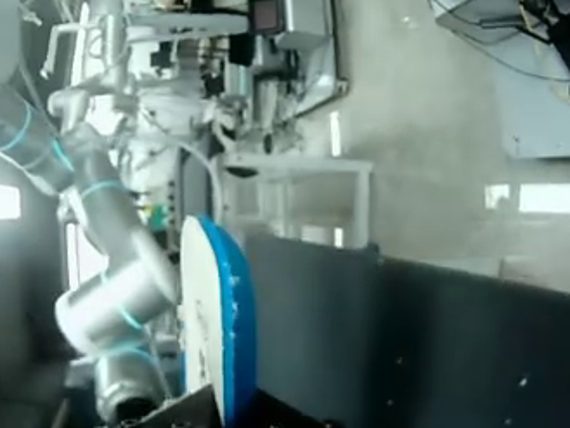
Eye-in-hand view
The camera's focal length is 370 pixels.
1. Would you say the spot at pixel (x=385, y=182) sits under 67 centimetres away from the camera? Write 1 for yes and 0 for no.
0
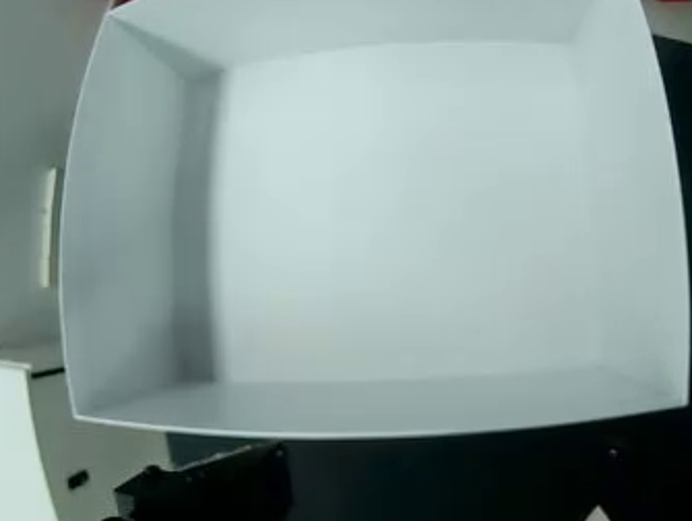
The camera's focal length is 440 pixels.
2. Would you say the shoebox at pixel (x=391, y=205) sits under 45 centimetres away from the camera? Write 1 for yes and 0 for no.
1
